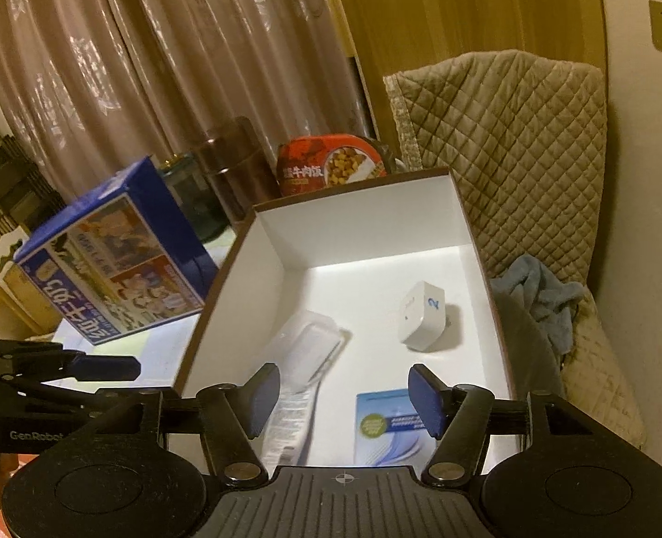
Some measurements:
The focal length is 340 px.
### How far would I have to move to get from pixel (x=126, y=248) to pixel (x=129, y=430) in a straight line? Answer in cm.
distance from pixel (x=126, y=248) to pixel (x=129, y=430) is roughly 40.4 cm

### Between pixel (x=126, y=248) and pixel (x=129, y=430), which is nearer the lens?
Between pixel (x=126, y=248) and pixel (x=129, y=430), the nearer to the camera turns out to be pixel (x=129, y=430).

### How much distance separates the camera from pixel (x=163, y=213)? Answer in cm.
The camera's distance to pixel (x=163, y=213) comes out to 42.5 cm.

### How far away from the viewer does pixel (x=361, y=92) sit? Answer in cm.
The scene depth at pixel (x=361, y=92) is 124.5 cm.

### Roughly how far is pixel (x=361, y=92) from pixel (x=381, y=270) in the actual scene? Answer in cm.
Pixel (x=361, y=92) and pixel (x=381, y=270) sit about 106.6 cm from each other.

